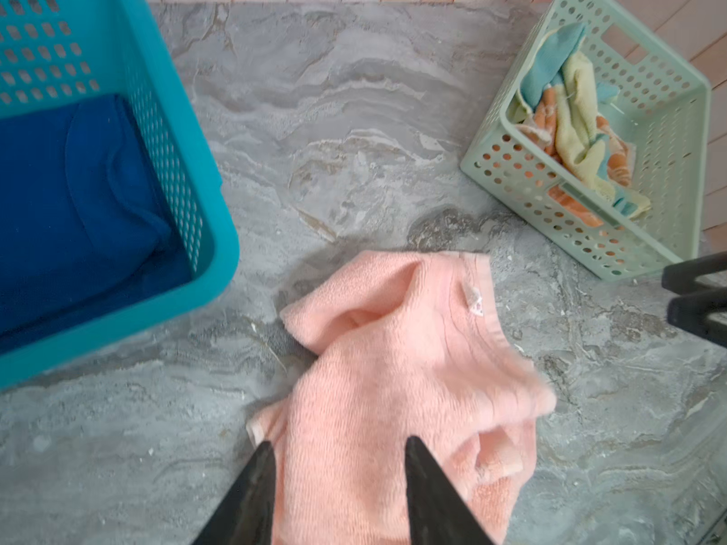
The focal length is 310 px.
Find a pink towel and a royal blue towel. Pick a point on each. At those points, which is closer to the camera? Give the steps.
Pink towel: pixel (419, 369), depth ≈ 21.1 cm
Royal blue towel: pixel (46, 241), depth ≈ 23.8 cm
Comparison: 21.1 < 23.8
Answer: pink towel
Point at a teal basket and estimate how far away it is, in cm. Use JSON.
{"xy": [4, 57], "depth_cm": 23.0}
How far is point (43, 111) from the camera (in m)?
0.264
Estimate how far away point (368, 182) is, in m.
0.339
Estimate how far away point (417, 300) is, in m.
0.226
